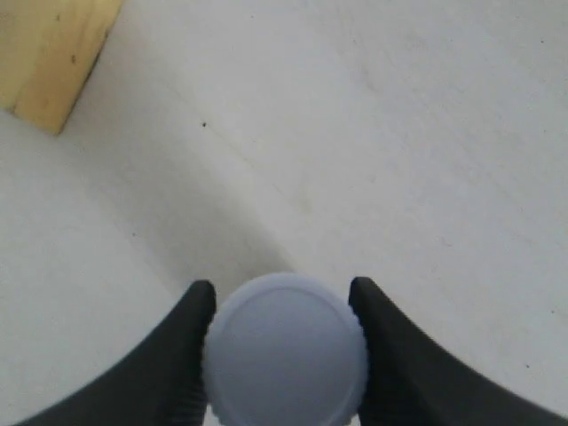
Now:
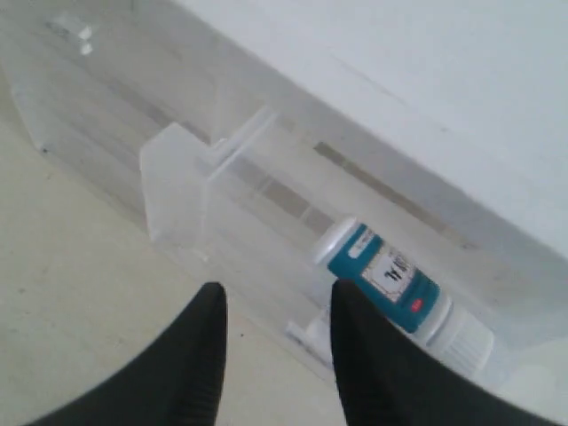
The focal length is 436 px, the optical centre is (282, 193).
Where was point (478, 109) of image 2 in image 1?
out of view
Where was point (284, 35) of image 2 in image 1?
out of view
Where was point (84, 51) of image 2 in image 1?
out of view
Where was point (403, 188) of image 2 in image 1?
out of view
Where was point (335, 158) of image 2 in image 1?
out of view
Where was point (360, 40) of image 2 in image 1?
out of view
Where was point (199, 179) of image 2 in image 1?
out of view
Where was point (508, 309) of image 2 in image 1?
out of view
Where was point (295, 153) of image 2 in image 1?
out of view
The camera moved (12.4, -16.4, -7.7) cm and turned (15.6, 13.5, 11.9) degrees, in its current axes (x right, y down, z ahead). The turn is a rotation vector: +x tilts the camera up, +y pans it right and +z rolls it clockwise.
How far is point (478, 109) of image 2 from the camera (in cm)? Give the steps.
Same point in image 1: out of view, so can't triangulate
Estimated depth ≈ 15.2 cm
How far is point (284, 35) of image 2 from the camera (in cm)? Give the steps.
Same point in image 1: out of view, so can't triangulate
Estimated depth ≈ 15.2 cm
